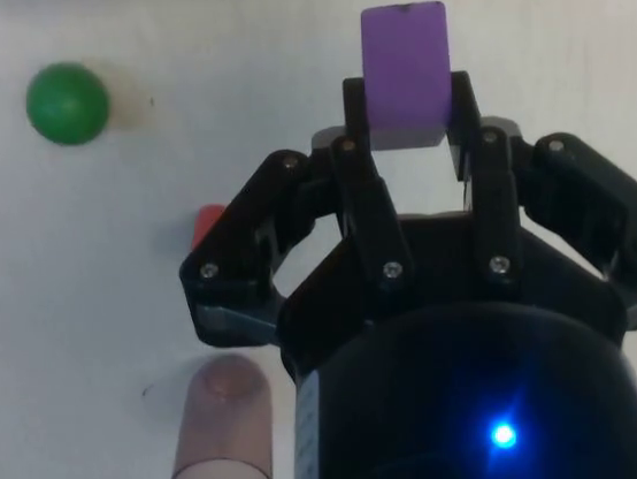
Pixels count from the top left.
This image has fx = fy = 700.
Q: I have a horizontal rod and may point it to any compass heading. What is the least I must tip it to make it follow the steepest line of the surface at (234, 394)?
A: ~80°.
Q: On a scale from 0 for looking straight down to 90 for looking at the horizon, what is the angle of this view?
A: ~35°.
